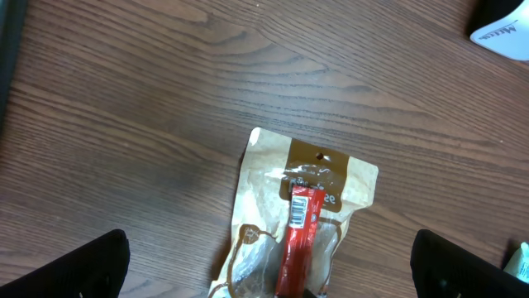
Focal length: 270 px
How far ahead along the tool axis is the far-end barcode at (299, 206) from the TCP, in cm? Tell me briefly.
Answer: Still 14.2 centimetres.
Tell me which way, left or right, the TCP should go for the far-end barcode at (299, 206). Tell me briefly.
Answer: The far-end barcode at (299, 206)? right.
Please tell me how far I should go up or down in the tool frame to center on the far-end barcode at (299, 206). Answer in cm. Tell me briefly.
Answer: It's 9.4 centimetres down in the gripper's frame.
